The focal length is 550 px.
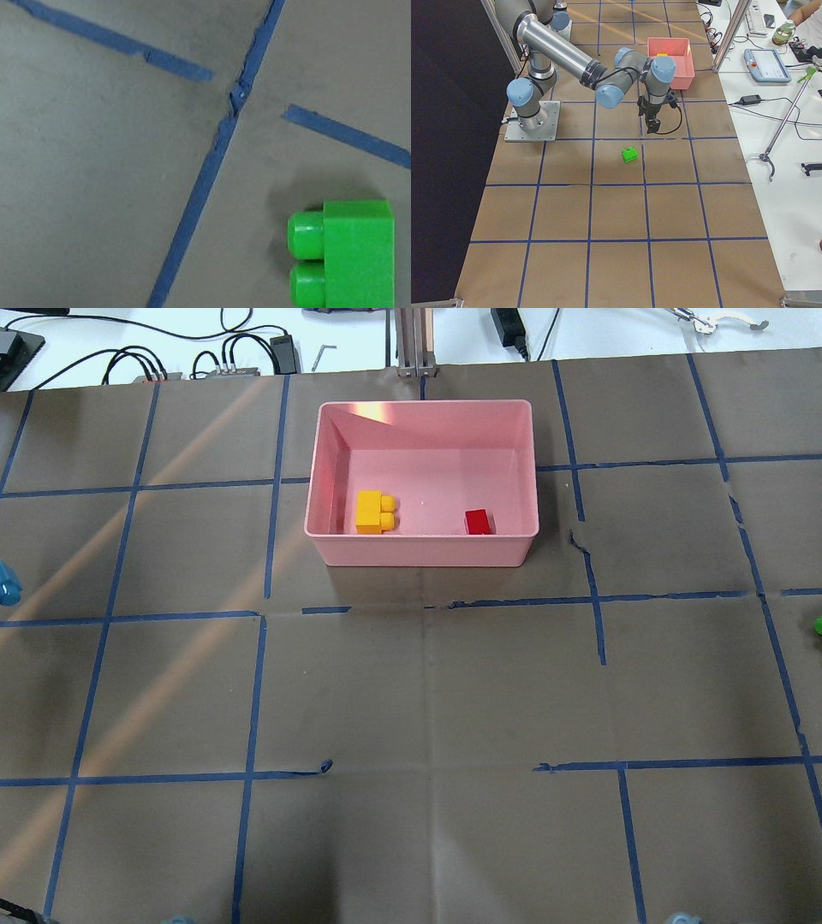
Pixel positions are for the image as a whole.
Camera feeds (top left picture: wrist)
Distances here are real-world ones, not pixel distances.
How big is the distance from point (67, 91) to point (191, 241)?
114mm

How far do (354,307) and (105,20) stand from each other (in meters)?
0.210

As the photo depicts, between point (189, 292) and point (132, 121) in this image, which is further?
point (189, 292)

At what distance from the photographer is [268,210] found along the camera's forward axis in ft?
1.064

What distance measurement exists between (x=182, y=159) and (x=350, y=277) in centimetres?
11.7

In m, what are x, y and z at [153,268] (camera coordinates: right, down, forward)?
(-0.032, 0.071, 0.350)

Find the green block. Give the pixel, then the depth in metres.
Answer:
[349,261], 0.287 metres

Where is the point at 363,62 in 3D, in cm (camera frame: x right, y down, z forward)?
(8.6, -5.0, 29.1)

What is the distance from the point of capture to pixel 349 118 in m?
0.300

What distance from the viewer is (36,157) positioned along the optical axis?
1.135ft

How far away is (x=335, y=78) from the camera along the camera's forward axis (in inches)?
11.66

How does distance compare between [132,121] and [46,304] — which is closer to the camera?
[132,121]

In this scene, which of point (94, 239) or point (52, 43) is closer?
point (52, 43)

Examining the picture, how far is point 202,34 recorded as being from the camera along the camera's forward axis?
12.03 inches

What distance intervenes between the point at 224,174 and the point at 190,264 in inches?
2.46

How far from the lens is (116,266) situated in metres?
0.355

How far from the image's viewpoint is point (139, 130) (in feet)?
1.076

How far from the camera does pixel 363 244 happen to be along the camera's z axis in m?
0.284
